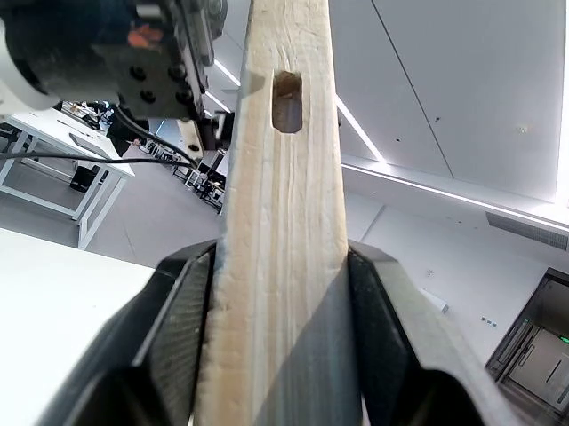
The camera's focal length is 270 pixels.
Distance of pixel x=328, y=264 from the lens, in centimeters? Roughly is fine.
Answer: 8 cm
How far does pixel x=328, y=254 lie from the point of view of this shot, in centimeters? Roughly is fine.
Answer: 8 cm
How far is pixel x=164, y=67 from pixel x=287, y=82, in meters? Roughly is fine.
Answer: 0.05 m
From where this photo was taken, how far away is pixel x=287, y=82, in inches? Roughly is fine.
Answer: 4 in
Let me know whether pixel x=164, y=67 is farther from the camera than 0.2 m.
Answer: no
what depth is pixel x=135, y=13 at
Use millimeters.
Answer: 95 mm
